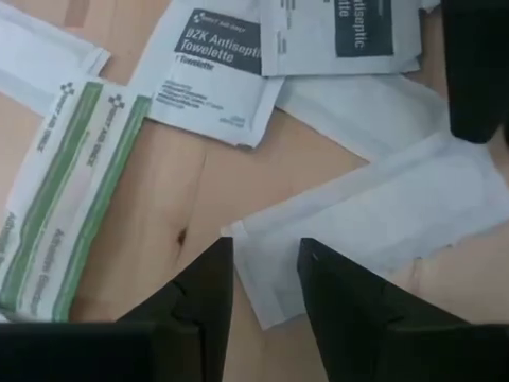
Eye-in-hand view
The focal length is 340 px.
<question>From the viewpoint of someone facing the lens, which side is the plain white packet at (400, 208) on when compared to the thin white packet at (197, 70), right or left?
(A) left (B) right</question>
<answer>(A)</answer>
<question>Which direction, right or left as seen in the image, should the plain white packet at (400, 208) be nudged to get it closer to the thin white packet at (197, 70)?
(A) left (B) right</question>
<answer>(A)</answer>
